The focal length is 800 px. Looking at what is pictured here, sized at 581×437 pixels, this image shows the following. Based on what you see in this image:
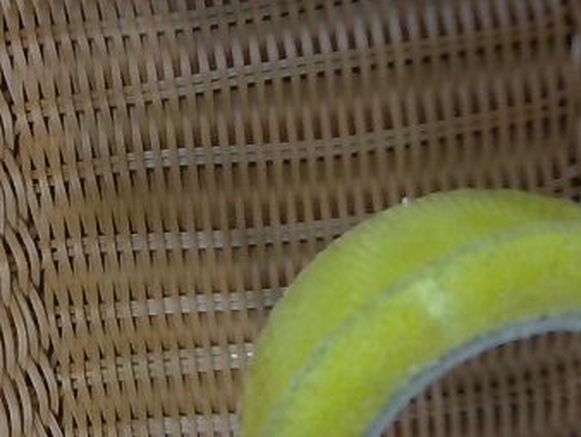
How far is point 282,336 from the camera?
0.154m

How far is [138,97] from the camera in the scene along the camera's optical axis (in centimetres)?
24.4

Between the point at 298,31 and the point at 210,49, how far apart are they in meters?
0.027

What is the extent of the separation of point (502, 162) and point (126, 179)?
0.116 metres

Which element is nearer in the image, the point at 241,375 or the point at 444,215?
the point at 444,215

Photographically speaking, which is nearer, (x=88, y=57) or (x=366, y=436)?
(x=366, y=436)

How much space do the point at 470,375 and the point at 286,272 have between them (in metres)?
0.066

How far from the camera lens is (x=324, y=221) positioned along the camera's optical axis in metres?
0.252

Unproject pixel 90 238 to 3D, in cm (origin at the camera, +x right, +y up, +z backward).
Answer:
(-6.4, -0.6, -25.3)

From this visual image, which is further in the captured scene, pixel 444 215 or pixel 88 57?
pixel 88 57

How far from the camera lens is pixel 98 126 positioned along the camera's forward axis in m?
0.247

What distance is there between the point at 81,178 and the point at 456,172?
11.7cm

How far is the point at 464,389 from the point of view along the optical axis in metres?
0.258

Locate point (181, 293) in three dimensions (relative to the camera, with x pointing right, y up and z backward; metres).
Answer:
(-0.036, -0.024, -0.258)

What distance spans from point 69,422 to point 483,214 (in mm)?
171

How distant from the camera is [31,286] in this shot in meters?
0.251

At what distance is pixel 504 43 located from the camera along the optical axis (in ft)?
0.800

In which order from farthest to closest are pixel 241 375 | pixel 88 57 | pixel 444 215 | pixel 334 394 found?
pixel 241 375, pixel 88 57, pixel 444 215, pixel 334 394

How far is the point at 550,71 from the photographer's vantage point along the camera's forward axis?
0.245 meters

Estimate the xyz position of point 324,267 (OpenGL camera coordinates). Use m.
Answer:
(0.007, -0.010, -0.162)

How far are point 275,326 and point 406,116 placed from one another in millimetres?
106

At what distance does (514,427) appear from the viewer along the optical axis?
25.9 cm

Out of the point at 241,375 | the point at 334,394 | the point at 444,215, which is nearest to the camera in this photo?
the point at 334,394
